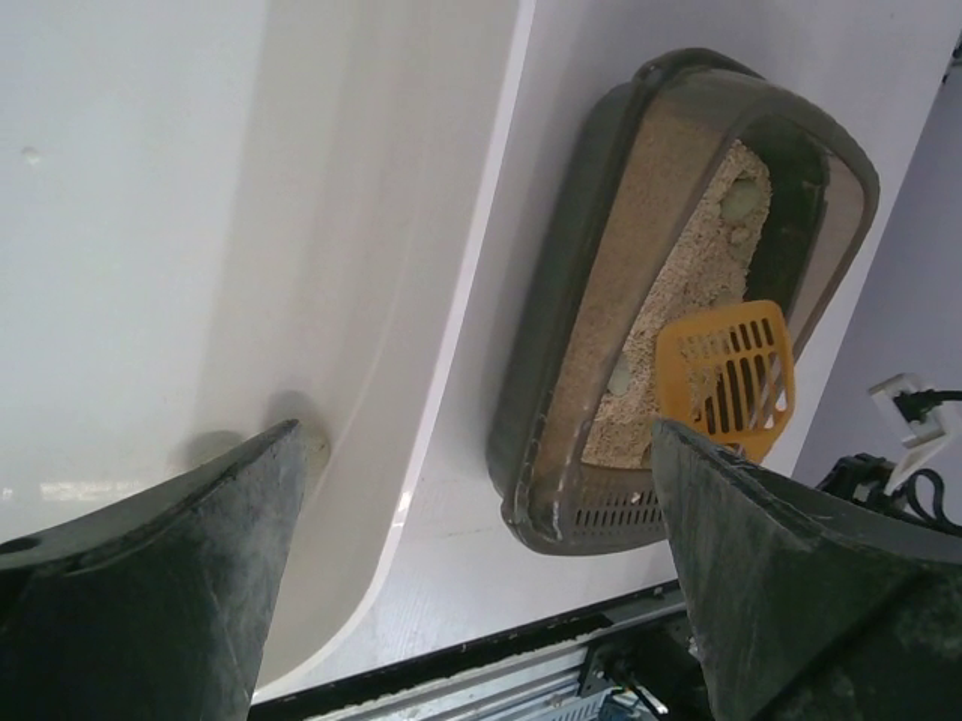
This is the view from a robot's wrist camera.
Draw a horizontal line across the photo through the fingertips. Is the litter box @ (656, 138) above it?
yes
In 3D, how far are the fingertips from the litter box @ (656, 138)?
10.1 inches
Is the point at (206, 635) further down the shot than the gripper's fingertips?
yes
